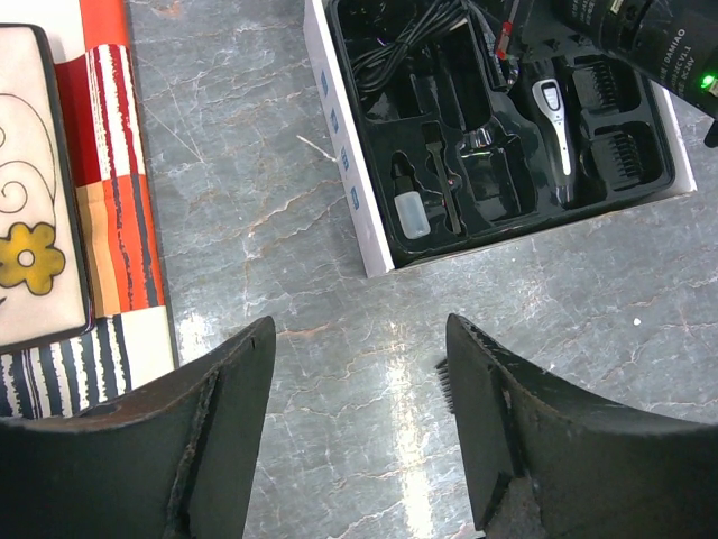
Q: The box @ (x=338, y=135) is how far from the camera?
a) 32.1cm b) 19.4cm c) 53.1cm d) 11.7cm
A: a)
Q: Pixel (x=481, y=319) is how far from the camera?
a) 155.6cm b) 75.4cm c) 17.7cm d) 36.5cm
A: d)
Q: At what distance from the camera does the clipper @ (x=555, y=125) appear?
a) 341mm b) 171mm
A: a)
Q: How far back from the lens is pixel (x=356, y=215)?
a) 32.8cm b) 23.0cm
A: a)
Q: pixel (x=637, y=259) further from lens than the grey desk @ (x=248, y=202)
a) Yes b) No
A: a)
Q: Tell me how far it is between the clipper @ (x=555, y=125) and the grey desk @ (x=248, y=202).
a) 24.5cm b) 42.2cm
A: a)
